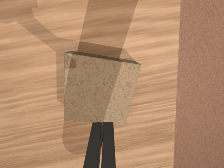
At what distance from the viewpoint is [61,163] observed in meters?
0.282

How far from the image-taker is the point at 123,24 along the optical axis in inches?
6.91

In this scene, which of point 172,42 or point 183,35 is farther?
point 183,35

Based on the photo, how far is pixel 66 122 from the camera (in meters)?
0.237

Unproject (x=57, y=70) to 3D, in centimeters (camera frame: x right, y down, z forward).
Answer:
(-9.8, -2.4, 19.6)

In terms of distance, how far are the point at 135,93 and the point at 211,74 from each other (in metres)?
1.131

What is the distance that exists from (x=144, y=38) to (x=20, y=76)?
23.1cm

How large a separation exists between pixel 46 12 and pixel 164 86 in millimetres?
242

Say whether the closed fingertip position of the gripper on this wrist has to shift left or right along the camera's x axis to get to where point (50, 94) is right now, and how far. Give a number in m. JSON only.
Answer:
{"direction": "left", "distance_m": 0.112}

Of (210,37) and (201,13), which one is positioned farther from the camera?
(210,37)

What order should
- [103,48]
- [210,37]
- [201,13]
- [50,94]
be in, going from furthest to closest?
[210,37]
[201,13]
[50,94]
[103,48]

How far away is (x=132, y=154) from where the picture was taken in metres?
0.286

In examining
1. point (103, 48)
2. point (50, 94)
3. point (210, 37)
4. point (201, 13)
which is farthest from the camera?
point (210, 37)

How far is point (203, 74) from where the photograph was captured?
3.162 feet

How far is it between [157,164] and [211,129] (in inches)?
53.98

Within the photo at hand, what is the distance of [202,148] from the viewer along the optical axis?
1311mm

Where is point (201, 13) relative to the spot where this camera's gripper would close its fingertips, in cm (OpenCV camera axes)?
(65.7, -55.4, 68.5)

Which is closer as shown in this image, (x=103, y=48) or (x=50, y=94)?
(x=103, y=48)

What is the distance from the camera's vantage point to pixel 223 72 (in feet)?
3.169

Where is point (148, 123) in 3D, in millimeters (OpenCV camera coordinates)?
(85, 91, 251)

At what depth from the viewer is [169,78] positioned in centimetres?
21.4

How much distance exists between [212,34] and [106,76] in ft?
3.636

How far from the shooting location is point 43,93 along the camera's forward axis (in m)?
0.210

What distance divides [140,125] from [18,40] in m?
0.285

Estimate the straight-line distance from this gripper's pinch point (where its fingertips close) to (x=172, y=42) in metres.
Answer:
0.183

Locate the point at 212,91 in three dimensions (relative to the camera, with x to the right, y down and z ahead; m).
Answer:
(0.955, 0.072, 1.031)
